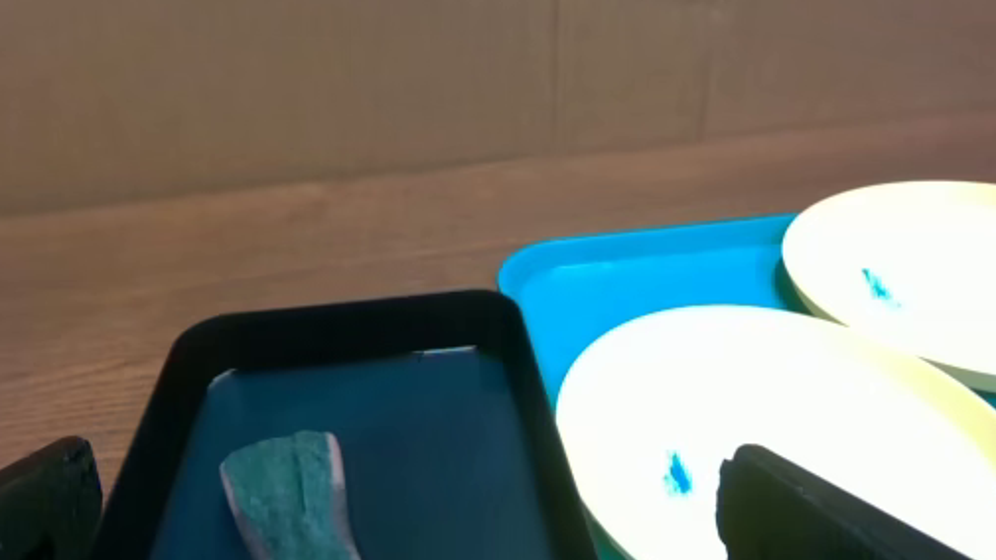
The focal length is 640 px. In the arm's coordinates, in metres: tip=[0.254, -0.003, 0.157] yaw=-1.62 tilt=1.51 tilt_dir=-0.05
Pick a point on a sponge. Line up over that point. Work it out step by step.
Sponge: pixel (294, 511)
Spot straight below the gripper: below the picture
Error right in the picture ≈ -0.058 m
Error up in the picture ≈ 0.106 m
Picture right, in the arm's axes = (cos(yaw), sin(yaw)) = (cos(-1.62), sin(-1.62)) = (-0.049, -0.999)
Picture up, in the arm's axes = (-sin(yaw), cos(yaw)) = (0.999, -0.049)
Move = error right × picture right + error up × picture up = -0.058 × (-0.049, -0.999) + 0.106 × (0.999, -0.049) = (0.109, 0.053) m
New position = tip + move = (0.254, -0.003) + (0.109, 0.053) = (0.363, 0.050) m
Length of the move = √(0.109² + 0.053²) = 0.121 m
Lined up to begin with (within 0.02 m)? 0.121 ≥ 0.02, so no
